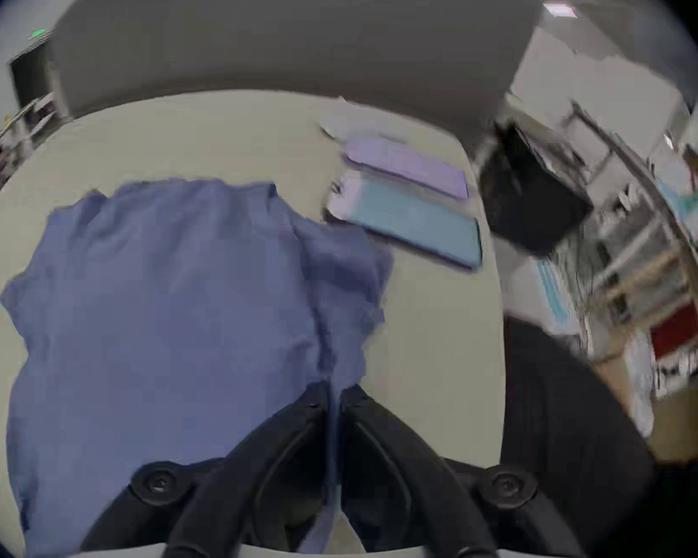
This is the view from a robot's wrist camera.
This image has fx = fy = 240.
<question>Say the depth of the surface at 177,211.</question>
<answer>151 millimetres</answer>
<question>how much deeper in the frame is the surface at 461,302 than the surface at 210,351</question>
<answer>86 millimetres</answer>
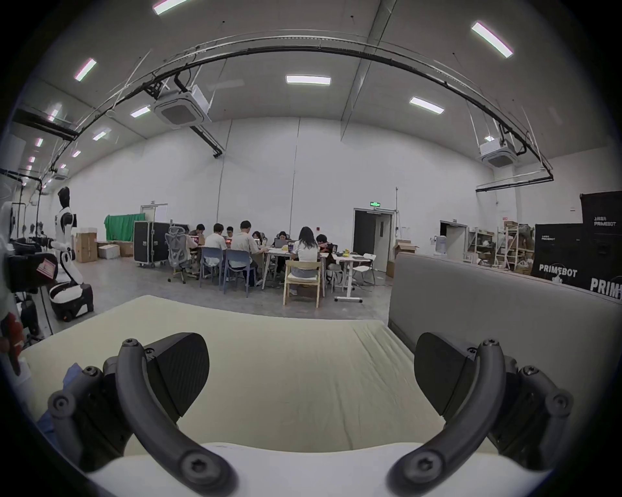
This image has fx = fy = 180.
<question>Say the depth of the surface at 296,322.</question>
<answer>1174 millimetres</answer>
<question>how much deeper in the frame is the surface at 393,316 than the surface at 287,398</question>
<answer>581 millimetres</answer>
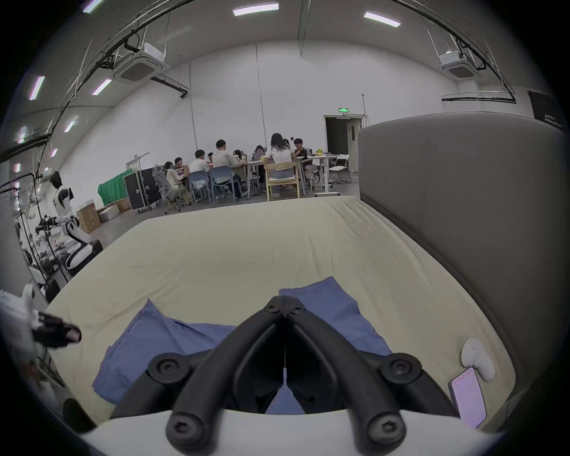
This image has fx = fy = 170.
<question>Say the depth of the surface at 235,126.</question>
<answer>5023 millimetres</answer>
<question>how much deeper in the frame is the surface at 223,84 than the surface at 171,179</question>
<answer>1001 millimetres</answer>
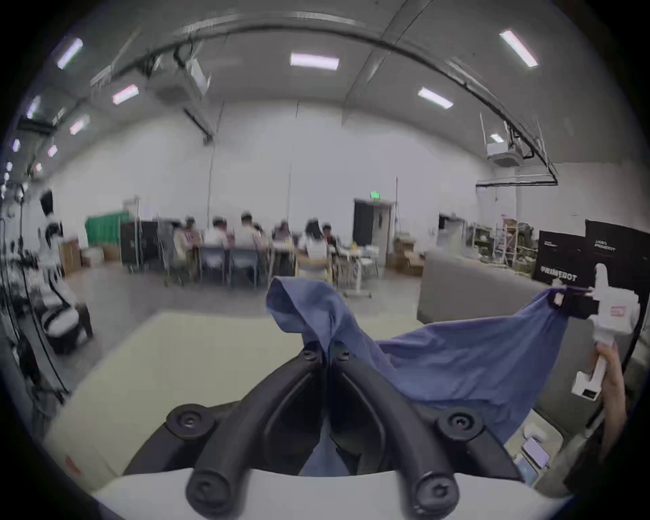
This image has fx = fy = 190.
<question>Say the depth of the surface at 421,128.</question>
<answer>5912 millimetres</answer>
